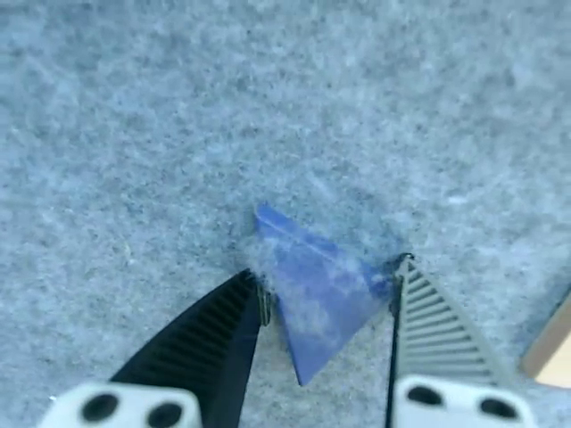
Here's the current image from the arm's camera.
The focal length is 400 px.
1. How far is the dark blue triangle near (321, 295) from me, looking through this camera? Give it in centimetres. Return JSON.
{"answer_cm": 11.3}
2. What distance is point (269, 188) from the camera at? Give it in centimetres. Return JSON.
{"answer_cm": 10.7}
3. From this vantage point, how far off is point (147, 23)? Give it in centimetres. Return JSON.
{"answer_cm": 8.9}
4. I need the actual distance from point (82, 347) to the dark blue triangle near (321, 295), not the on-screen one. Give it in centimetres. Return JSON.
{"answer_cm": 8.5}
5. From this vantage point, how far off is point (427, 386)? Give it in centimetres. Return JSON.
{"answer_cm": 7.5}
